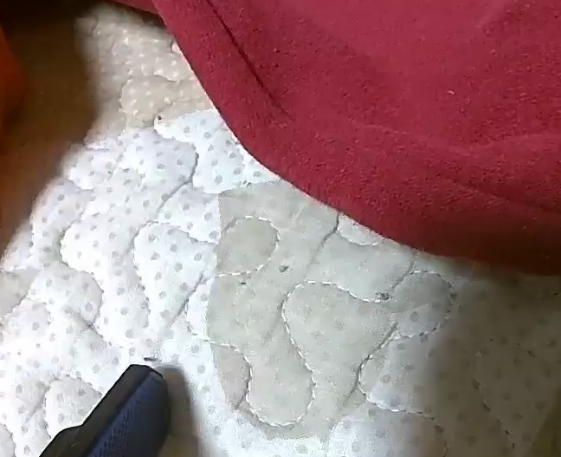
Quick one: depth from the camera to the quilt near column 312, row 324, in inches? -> 4.1
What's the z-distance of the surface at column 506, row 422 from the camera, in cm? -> 8.6
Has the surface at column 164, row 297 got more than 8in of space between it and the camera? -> no
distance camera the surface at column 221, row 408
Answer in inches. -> 3.9
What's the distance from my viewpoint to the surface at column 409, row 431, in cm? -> 8.9
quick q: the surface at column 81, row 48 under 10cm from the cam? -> no
